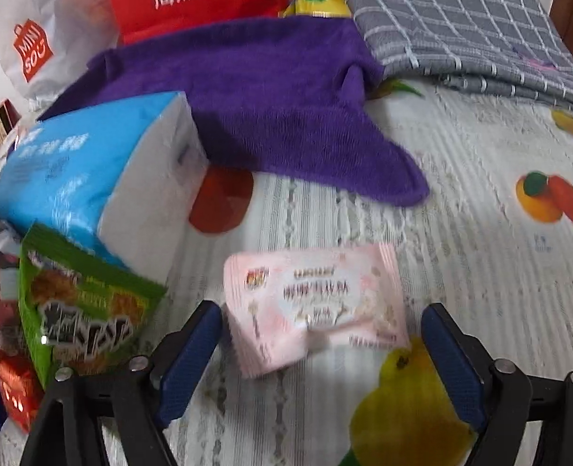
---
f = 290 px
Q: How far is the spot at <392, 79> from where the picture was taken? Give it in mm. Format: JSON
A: {"answer_mm": 212}
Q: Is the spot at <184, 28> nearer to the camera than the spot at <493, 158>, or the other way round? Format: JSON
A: {"answer": "spot at <493, 158>"}
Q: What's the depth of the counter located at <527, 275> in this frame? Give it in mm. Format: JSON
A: {"answer_mm": 110}
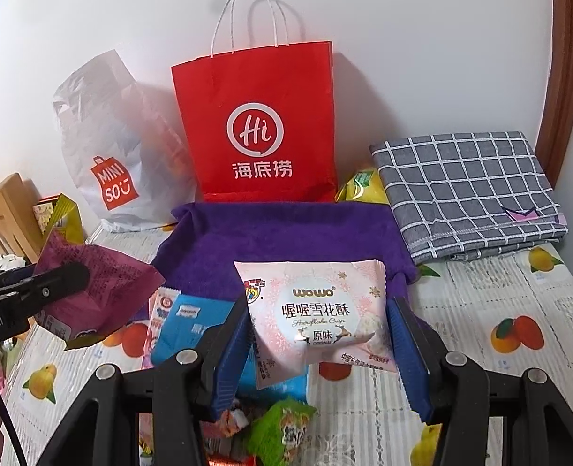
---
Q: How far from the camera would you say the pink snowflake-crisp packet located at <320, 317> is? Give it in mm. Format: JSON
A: {"answer_mm": 98}
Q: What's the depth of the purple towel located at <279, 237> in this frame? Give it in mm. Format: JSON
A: {"answer_mm": 437}
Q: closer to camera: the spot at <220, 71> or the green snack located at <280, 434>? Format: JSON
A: {"answer": "green snack located at <280, 434>"}
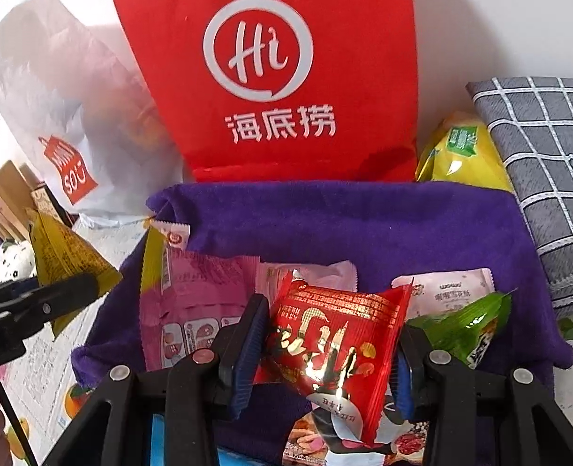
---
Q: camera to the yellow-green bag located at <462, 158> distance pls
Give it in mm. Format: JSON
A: {"answer_mm": 208}
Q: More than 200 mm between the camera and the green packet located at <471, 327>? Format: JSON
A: {"answer": false}
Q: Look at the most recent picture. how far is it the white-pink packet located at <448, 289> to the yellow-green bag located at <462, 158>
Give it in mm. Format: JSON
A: {"answer_mm": 119}
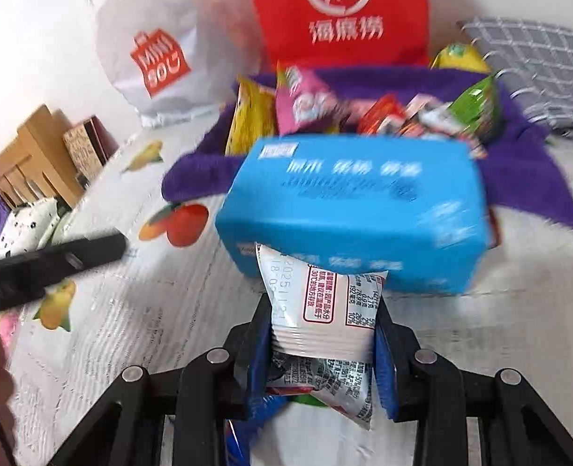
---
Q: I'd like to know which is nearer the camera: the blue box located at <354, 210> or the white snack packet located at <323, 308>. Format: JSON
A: {"answer": "white snack packet"}
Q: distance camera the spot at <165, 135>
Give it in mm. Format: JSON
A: {"answer_mm": 406}
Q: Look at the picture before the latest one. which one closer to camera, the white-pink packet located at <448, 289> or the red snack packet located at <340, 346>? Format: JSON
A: {"answer": "red snack packet"}
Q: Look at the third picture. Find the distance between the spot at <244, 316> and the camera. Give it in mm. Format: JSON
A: {"answer_mm": 101}
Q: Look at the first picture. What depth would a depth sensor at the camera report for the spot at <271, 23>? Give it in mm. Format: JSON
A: {"answer_mm": 259}
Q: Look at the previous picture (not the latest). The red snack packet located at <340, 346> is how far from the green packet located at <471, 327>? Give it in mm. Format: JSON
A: {"answer_mm": 72}
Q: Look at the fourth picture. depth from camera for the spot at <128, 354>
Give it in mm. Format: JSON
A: {"answer_mm": 183}
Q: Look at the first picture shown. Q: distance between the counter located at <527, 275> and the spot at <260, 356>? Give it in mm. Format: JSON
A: {"answer_mm": 137}
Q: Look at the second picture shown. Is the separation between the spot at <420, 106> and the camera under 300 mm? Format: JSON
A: {"answer": false}
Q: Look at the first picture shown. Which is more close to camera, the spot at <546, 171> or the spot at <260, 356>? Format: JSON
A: {"answer": "spot at <260, 356>"}
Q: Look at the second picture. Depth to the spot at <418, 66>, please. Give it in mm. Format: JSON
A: {"answer_mm": 399}
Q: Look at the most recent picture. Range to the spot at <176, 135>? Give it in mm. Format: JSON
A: {"answer_mm": 392}
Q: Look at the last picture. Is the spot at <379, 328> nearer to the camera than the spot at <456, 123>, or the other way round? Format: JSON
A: {"answer": "spot at <379, 328>"}
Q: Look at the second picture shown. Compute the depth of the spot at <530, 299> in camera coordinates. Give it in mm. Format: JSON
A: {"answer_mm": 274}
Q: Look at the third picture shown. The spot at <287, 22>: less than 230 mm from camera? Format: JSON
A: {"answer": true}
